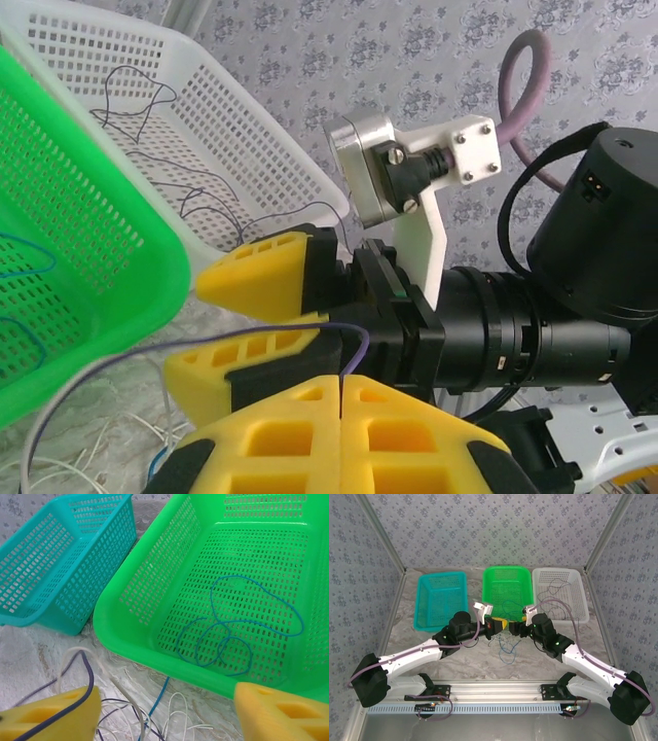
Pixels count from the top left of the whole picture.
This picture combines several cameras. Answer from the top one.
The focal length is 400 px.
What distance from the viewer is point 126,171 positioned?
31.1cm

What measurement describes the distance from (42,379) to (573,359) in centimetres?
25.1

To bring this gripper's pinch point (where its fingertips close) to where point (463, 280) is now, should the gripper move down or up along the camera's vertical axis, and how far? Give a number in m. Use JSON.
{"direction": "up", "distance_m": 0.020}

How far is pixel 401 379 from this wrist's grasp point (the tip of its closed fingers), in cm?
5.8

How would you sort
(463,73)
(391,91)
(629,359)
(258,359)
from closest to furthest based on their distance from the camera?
1. (258,359)
2. (629,359)
3. (463,73)
4. (391,91)

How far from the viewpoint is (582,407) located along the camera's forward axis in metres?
0.341

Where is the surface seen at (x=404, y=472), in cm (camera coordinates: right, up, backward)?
(1.0, -3.2, -5.7)

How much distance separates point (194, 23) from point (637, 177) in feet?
2.557

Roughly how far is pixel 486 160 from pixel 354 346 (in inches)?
3.05

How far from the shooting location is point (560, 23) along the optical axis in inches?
20.30

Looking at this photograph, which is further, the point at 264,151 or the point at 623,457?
the point at 264,151

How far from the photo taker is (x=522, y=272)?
0.191 metres

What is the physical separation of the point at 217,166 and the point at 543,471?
503 mm

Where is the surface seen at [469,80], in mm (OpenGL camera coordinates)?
(195, 240, -578)

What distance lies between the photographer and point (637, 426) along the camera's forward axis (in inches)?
12.71

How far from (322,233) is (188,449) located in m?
0.162

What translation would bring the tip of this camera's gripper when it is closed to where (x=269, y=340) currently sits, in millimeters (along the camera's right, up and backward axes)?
(-24, 2, -49)

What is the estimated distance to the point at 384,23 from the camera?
599mm

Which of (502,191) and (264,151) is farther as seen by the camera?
(502,191)

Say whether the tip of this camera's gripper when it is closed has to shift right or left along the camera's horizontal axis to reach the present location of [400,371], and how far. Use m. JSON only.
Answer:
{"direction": "right", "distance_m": 0.022}

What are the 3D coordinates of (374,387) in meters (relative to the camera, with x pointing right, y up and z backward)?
(0.008, -0.029, -0.082)

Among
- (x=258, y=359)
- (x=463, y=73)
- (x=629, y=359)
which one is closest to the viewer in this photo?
(x=258, y=359)

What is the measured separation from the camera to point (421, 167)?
0.456ft

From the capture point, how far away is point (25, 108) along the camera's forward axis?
0.313m

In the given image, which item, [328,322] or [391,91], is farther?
[391,91]

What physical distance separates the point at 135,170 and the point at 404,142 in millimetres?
253

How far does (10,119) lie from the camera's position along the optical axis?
0.318 meters
